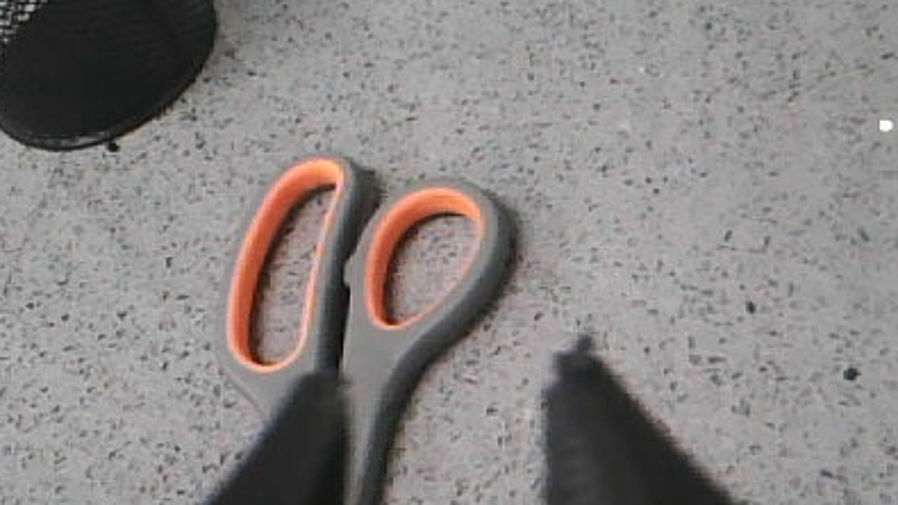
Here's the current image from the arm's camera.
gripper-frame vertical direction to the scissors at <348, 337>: down
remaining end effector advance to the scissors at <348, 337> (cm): 14.6
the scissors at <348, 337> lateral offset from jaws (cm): left: 2.4
